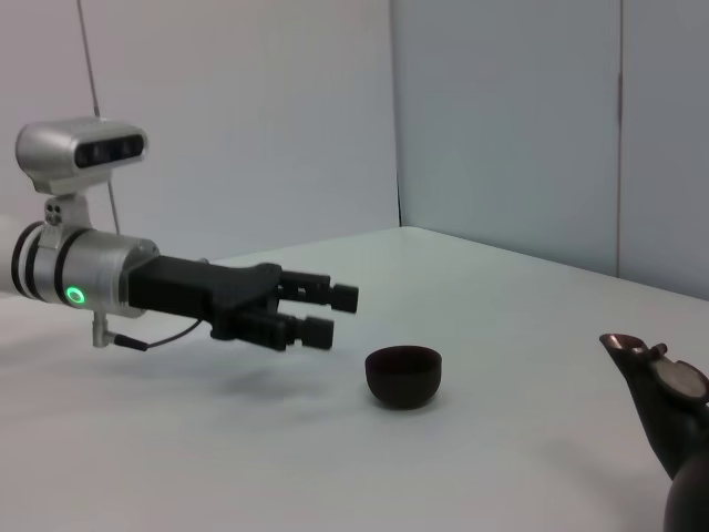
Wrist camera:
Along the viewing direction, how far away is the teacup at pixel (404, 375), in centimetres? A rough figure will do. Approximately 42cm.
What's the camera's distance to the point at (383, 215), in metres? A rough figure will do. Approximately 0.98m.
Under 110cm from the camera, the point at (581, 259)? Yes.
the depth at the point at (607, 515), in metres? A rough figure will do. Approximately 0.32m.
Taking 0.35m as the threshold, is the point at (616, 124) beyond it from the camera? Yes.
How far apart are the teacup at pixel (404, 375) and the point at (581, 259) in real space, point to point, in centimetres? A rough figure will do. Approximately 38cm.
